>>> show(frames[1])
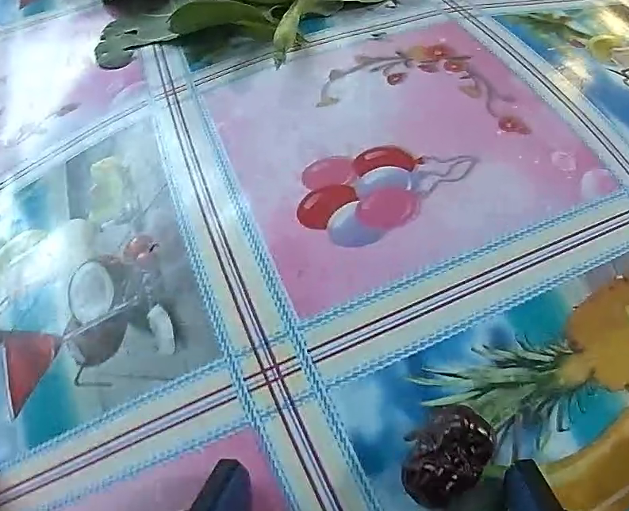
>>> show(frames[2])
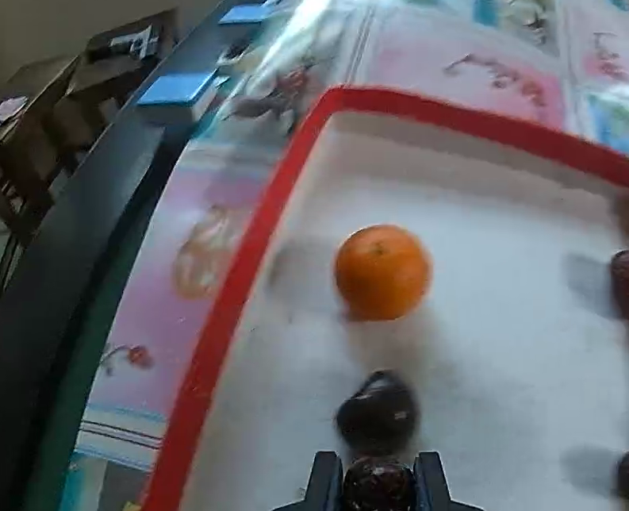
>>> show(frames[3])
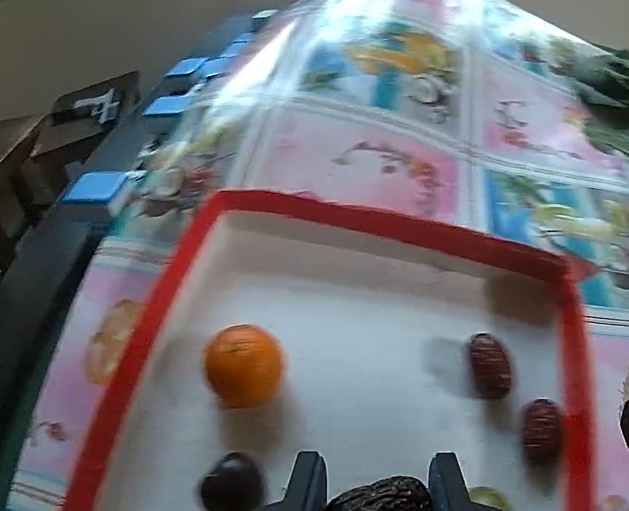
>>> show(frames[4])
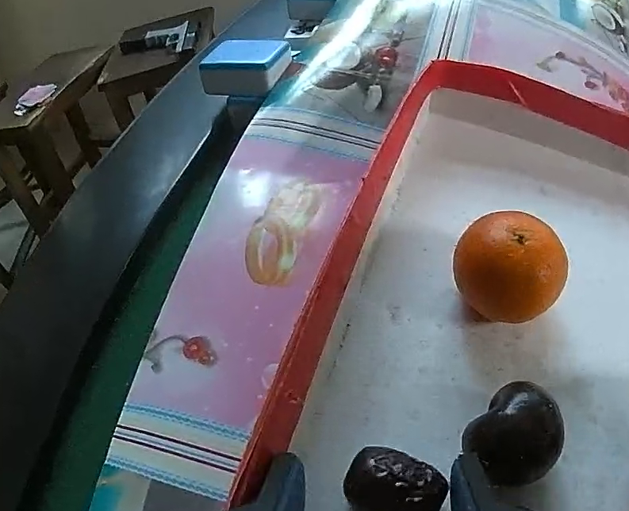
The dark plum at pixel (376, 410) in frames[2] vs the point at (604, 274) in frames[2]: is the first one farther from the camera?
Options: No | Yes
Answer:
No
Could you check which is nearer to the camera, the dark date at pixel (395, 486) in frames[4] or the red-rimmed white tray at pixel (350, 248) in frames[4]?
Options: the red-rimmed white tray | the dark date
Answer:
the dark date
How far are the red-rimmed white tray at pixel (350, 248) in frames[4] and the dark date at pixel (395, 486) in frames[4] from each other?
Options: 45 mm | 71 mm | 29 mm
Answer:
71 mm
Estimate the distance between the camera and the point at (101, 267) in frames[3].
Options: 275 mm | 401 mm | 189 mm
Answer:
275 mm
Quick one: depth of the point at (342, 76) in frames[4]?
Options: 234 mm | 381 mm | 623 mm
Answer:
234 mm
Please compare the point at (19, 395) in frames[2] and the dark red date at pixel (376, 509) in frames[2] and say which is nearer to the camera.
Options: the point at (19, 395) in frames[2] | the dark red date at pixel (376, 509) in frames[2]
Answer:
the dark red date at pixel (376, 509) in frames[2]
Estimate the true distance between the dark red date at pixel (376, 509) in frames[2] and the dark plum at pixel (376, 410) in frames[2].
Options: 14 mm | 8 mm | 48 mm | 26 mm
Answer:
48 mm
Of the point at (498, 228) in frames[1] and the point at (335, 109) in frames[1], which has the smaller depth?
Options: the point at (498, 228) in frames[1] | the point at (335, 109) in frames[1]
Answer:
the point at (498, 228) in frames[1]
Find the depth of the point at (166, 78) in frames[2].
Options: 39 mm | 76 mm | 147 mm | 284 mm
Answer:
284 mm
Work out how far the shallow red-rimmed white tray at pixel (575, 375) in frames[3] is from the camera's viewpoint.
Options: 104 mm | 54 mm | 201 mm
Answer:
201 mm
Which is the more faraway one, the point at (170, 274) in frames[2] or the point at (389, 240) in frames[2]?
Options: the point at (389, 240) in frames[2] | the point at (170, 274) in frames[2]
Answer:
the point at (170, 274) in frames[2]
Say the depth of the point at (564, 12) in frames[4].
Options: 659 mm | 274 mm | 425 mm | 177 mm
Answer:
274 mm
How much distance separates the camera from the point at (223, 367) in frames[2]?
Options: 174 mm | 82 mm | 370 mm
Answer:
174 mm
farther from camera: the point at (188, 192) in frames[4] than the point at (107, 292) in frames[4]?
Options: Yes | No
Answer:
Yes
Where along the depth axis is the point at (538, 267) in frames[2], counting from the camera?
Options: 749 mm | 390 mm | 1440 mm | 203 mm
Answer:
203 mm
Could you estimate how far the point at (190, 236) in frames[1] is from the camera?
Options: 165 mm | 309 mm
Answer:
165 mm
